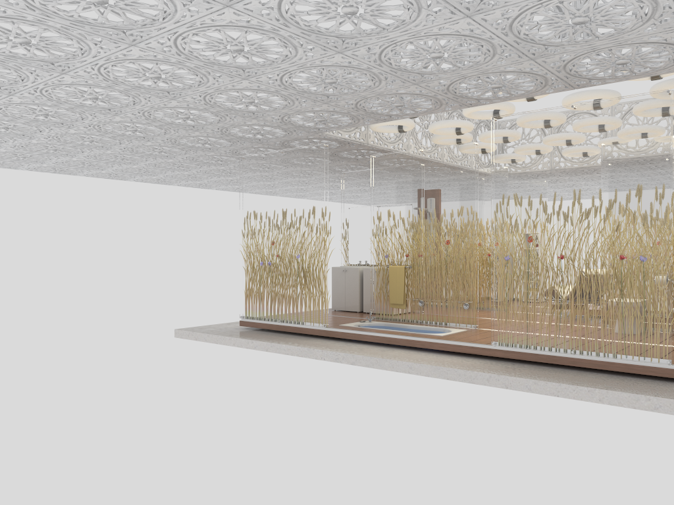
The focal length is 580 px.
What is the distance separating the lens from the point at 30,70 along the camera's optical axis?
5.55 metres

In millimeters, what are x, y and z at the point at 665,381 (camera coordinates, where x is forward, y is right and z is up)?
(5556, 3123, -1231)

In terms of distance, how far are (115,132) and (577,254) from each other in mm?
6409

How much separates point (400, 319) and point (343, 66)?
455 centimetres

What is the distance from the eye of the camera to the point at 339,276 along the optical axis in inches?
415

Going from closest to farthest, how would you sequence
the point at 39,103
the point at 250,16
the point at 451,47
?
1. the point at 250,16
2. the point at 451,47
3. the point at 39,103

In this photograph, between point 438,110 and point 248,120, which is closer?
point 438,110

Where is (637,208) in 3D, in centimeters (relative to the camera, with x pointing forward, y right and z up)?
(568, 292, 43)

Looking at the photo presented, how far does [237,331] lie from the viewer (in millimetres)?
9132

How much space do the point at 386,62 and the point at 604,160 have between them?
8.05ft

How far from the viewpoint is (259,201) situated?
908 cm

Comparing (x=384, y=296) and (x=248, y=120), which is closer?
(x=248, y=120)

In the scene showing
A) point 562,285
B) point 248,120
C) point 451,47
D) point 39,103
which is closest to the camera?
point 451,47

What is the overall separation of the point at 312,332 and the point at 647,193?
467cm

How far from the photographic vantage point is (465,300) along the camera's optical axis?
8.21 m

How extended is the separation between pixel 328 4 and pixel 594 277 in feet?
12.5

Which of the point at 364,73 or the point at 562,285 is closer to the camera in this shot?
the point at 364,73

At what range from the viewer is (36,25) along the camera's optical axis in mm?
4438

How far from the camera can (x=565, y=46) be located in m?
4.88

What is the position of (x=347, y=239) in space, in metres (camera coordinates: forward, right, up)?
(11.16, 0.20, 0.26)

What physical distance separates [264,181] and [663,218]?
5.51m

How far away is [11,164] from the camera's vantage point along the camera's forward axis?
37.3 ft

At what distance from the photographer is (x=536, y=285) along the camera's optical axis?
6313 millimetres
